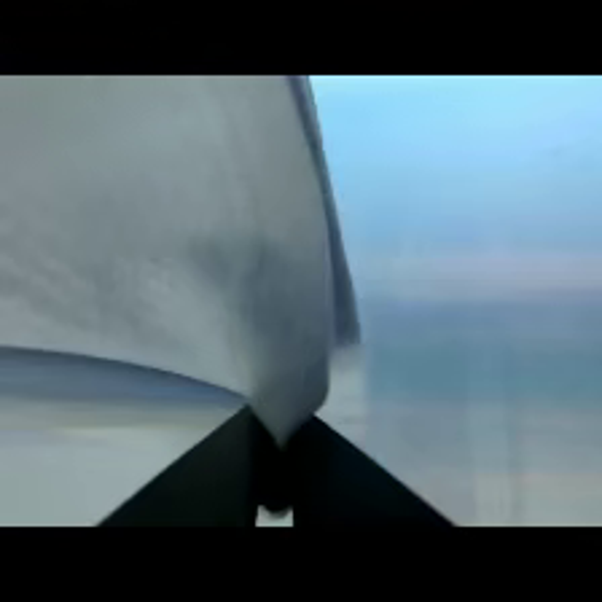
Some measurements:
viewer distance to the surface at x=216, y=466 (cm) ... 12
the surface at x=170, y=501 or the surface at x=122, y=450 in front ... surface at x=170, y=501
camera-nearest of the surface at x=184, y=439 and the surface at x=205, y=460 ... surface at x=205, y=460
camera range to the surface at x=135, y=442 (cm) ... 25
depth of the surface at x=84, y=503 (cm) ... 28
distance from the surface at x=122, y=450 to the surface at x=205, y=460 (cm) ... 14
